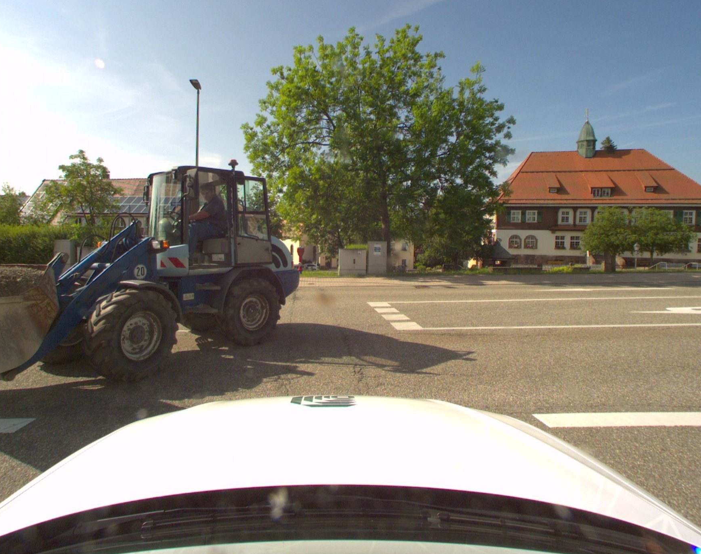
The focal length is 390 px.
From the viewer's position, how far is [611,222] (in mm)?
49099

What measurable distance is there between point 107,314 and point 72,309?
0.68 meters

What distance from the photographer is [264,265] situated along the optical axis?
619 centimetres

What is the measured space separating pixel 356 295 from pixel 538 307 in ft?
15.0

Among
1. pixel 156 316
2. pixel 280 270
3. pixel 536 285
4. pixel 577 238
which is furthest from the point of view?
pixel 577 238

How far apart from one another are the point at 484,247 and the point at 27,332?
49.5m

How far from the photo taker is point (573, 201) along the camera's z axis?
2227 inches

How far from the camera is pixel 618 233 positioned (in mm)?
48261

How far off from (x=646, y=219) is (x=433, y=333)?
53.5m

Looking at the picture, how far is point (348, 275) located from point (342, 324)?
341 inches

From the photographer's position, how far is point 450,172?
17125mm

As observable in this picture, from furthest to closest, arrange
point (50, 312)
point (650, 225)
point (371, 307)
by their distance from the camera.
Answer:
1. point (650, 225)
2. point (371, 307)
3. point (50, 312)

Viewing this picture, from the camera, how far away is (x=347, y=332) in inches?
272

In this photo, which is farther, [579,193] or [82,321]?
[579,193]

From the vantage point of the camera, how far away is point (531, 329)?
24.2ft

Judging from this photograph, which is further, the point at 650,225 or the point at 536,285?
the point at 650,225

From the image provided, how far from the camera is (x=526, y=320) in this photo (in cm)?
807

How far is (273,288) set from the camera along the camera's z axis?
20.1ft

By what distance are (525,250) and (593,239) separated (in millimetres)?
10024

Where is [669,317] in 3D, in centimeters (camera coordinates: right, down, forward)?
(643, 78, 866)

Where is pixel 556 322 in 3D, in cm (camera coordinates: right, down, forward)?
(391, 84, 801)

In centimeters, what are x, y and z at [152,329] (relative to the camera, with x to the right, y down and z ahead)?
(-244, 63, 462)

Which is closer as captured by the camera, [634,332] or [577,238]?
[634,332]
